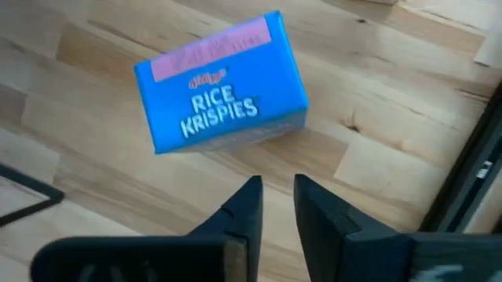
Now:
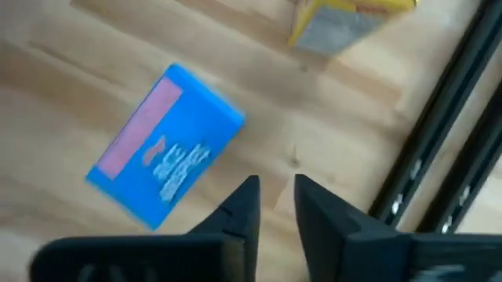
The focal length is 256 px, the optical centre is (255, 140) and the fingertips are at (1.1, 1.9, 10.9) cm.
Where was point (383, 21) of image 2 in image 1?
out of view
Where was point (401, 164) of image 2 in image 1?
[487, 123]
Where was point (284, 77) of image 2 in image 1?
[340, 33]
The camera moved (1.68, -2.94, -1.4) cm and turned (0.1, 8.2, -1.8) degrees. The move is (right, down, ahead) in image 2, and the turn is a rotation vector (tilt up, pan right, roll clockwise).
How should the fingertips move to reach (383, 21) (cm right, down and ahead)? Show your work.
Match in image 1: out of view, so can't triangulate
Depth ≈ 14.0 cm
Right of the camera = (x - centre x) × depth / focal length = (383 - 255) × 14.0 / 256 = 7.0 cm
Down from the camera = (y - centre y) × depth / focal length = (21 - 140) × 14.0 / 256 = -6.5 cm
From the fingertips = (right, down, depth) - fingertips = (7.0, -6.5, 14.0) - (1.1, 1.9, 10.9) = (5.9, -8.4, 3.1) cm
Is that point where the fingertips would close? no
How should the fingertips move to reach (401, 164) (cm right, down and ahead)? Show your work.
Match in image 1: (487, 123)
Lens distortion: small
Corrected for the turn = (487, 123) rotated by (-0.1, -8.2, 1.8) degrees = (428, 131)
Shift in y = 131 - 164 = -33 px
Pixels from centre = 131 - 140 = -9 px
Depth = (focal length × move down - pixels from centre × move ahead) / shift = (256 × (-2.94) - (-9) × (-1.4)) / (-33) = (-752.64 - 12.6) / (-33) = -765.24 / (-33) = 23.2 cm
Right of the camera ≈ 13.4 cm
Down from the camera ≈ 2.1 cm
From the fingertips = (right, down, depth) - fingertips = (13.4, 2.1, 23.2) - (1.1, 1.9, 10.9) = (12.3, 0.2, 12.3) cm
Is that point where the fingertips would close? no
